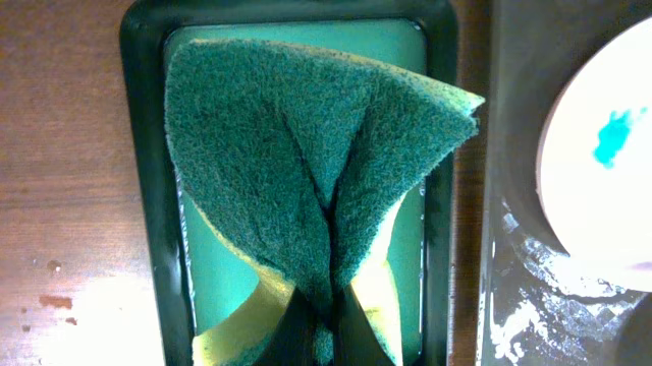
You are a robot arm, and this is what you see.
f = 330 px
Of the surface at (266, 226) and the surface at (274, 18), which is a longer way from the camera?
the surface at (274, 18)
Tell me the distance between the surface at (274, 18) and the surface at (266, 226). No need to be exact. Say it as you would aloud.
eighteen centimetres
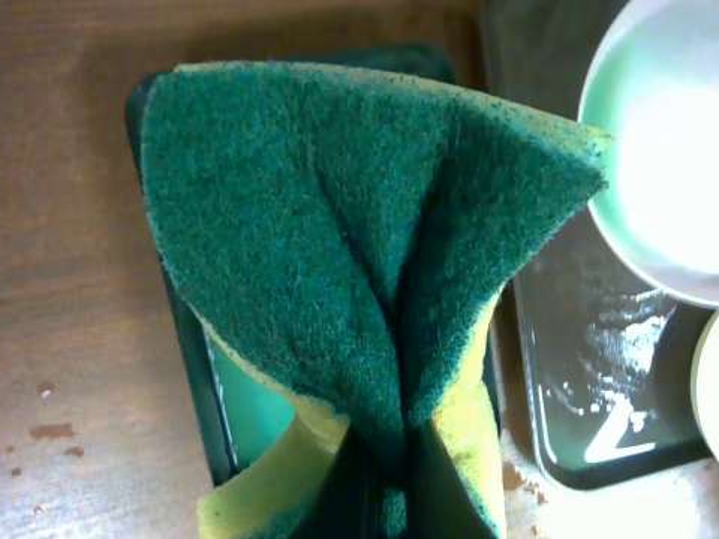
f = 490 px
Of the surface at (444, 499) and the surface at (385, 310), which is a longer way from the camera?
the surface at (385, 310)
Tell me the distance between the surface at (542, 463) and the surface at (208, 87). No need to be exact. Say it as you would aloud.
thirty-seven centimetres
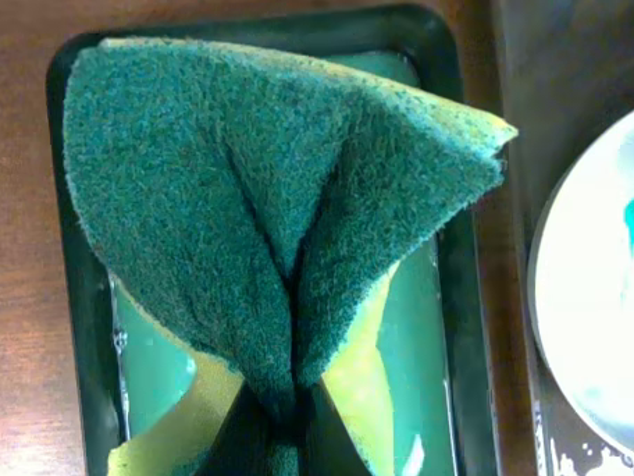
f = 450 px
Of the surface at (67, 419) and the surface at (273, 274), which is a longer way from the camera?
the surface at (67, 419)
Tell me the distance between the surface at (271, 394) and the surface at (273, 274). No need to be exact. Say it as you would aloud.
two centimetres
